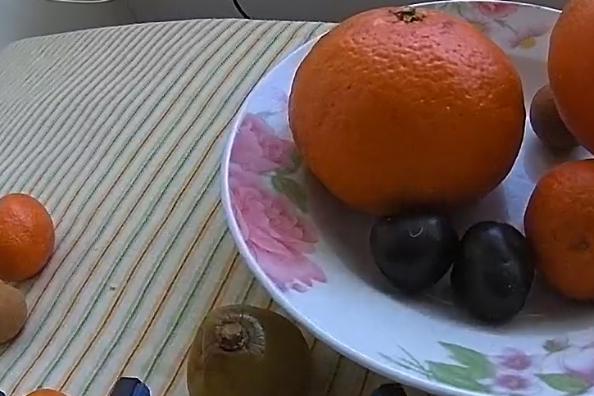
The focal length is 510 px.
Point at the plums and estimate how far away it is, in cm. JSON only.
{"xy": [448, 260], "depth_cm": 12.6}
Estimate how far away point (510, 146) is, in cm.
12.5
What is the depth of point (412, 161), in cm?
12.5
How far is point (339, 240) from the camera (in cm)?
14.7
